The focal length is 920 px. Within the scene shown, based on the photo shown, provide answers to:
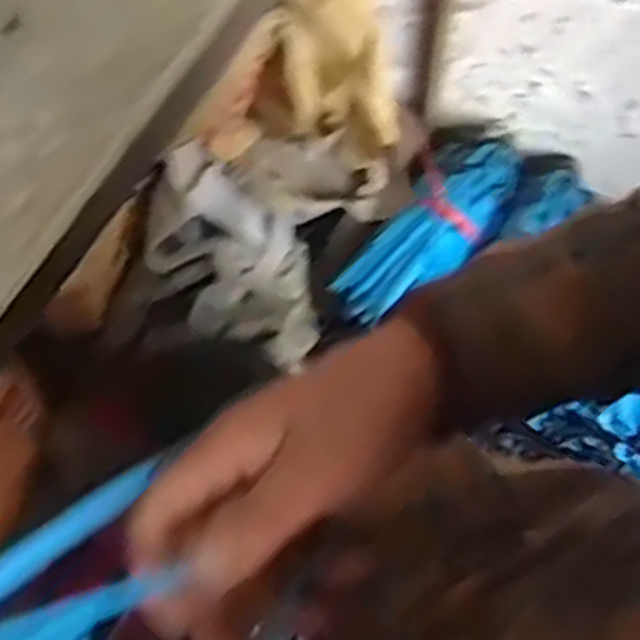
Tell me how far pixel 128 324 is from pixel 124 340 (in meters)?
0.019

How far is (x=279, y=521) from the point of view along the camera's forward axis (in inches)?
12.63

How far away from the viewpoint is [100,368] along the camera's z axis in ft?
3.360

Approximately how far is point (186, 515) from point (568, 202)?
2.687ft

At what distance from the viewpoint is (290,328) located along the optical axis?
1029 mm

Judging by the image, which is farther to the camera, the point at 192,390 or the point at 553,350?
the point at 192,390

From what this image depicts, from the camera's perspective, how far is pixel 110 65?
0.468 m

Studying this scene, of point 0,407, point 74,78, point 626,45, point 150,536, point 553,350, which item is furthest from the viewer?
point 0,407

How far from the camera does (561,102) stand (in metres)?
1.020

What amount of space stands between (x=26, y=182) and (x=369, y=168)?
58.8 centimetres

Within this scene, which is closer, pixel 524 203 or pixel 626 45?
pixel 626 45

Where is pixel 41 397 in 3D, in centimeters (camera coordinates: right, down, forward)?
(-30.0, 8.2, 100.6)

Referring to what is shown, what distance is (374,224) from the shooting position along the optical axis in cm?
100.2

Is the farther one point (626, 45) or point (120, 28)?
point (626, 45)

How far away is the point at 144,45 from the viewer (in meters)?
0.470

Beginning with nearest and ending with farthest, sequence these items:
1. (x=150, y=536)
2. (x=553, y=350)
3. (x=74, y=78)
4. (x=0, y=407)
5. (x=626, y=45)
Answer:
(x=150, y=536) < (x=553, y=350) < (x=74, y=78) < (x=626, y=45) < (x=0, y=407)

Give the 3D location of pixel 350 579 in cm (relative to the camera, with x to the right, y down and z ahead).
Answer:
(1.9, 15.5, 56.2)

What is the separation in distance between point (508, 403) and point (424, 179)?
71.0 cm

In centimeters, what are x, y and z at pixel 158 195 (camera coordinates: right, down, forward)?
(-17.6, -13.6, 100.6)

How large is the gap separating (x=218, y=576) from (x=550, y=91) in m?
0.832

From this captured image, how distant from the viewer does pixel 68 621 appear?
294 mm

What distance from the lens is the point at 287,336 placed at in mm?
1030

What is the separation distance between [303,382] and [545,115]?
2.636ft
